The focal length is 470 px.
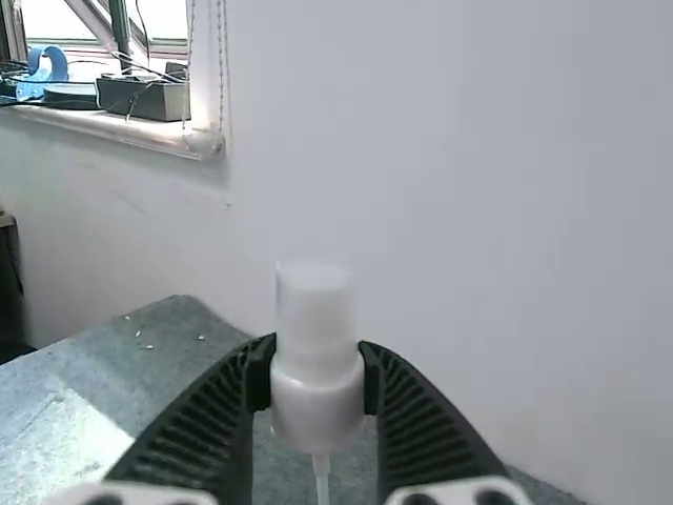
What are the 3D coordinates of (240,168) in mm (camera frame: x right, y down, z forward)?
(-144, -114, 642)

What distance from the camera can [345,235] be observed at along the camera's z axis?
1.853ft

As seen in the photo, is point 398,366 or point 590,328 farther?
point 590,328

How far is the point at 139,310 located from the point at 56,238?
436 millimetres

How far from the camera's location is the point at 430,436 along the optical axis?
0.09 metres

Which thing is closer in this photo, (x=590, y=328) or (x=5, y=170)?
(x=590, y=328)

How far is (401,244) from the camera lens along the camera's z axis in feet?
1.71

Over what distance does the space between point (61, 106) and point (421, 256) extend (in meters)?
0.76

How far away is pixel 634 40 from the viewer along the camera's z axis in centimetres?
35.3

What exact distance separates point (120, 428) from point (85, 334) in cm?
23.0

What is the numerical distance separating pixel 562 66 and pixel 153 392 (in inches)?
22.10

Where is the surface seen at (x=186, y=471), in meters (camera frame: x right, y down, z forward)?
(-0.027, 0.037, 0.080)

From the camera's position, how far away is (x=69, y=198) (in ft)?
3.14

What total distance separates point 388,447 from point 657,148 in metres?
0.38

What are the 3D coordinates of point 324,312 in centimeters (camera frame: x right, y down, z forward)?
(-0.5, 1.4, 10.7)

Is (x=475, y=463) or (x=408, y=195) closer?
(x=475, y=463)

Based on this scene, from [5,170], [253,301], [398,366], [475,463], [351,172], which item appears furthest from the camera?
[5,170]

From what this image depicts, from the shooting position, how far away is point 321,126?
54.4 centimetres

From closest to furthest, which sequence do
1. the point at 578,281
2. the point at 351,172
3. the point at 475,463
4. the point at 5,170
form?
the point at 475,463
the point at 578,281
the point at 351,172
the point at 5,170

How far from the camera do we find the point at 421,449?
0.285 ft

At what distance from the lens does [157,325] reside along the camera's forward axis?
0.73 meters

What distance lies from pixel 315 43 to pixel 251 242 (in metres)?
0.28

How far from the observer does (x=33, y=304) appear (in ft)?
4.08
